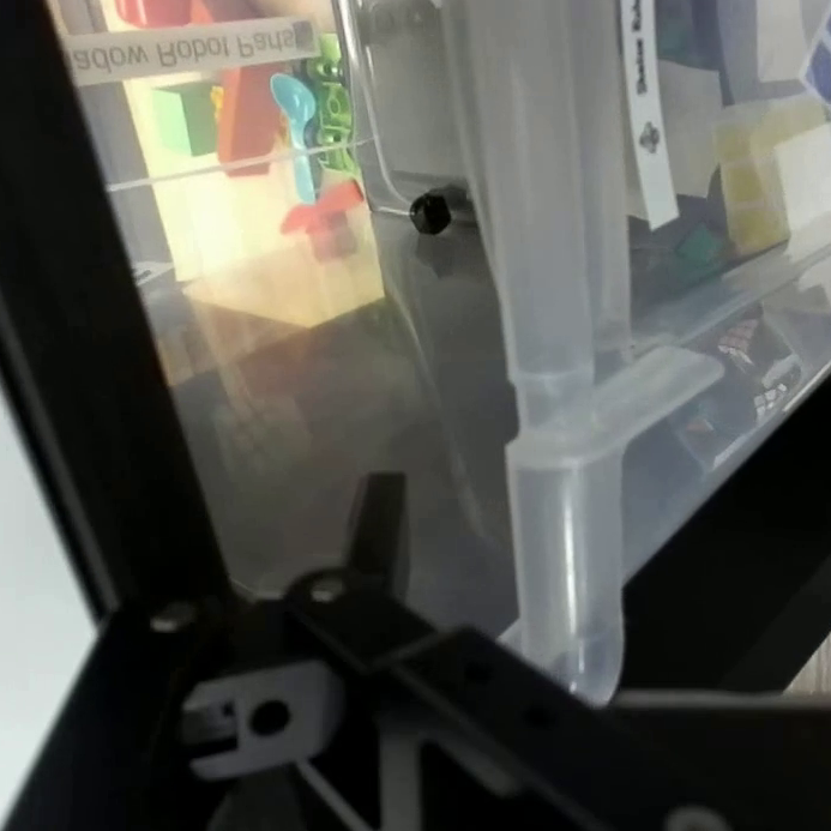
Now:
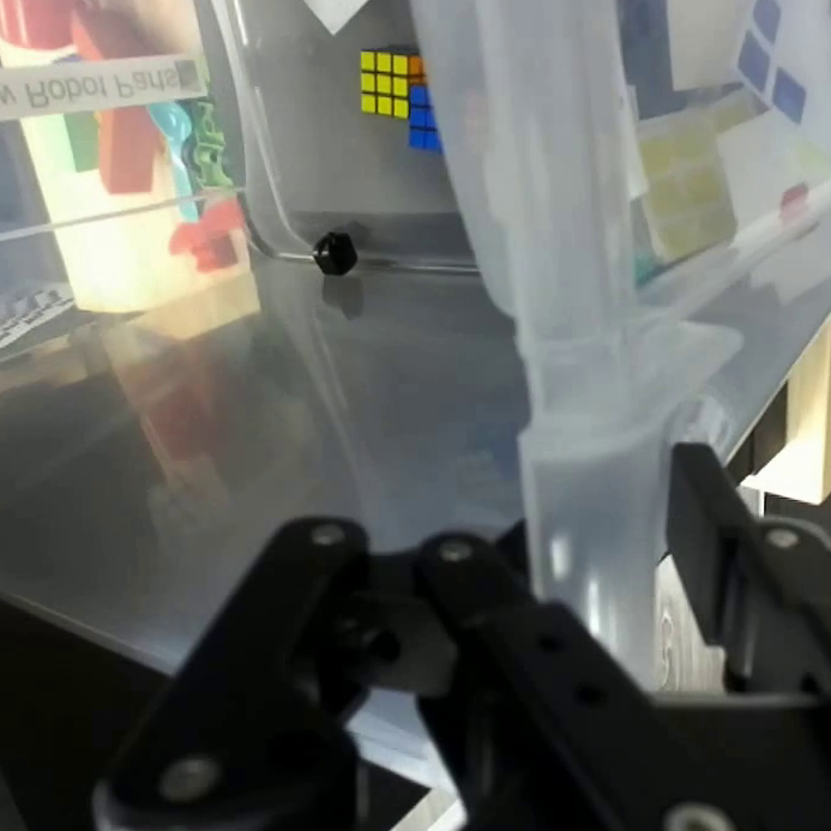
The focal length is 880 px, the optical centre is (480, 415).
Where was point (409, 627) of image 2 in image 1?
on the gripper
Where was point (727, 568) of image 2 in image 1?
on the gripper
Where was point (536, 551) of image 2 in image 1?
moved
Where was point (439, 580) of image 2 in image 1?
on the gripper
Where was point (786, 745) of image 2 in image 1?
on the gripper
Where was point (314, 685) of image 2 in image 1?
on the gripper
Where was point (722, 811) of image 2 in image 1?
on the gripper
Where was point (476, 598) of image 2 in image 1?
on the gripper
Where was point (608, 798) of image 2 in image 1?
on the gripper
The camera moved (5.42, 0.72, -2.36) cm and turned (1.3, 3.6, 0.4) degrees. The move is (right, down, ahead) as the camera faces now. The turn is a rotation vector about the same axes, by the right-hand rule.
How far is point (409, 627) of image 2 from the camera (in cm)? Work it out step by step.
Same point in image 1: it moves with the camera, so can't triangulate
Depth ≈ 10.6 cm
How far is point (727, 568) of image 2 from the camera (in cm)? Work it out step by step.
Same point in image 1: it moves with the camera, so can't triangulate
Depth ≈ 13.2 cm
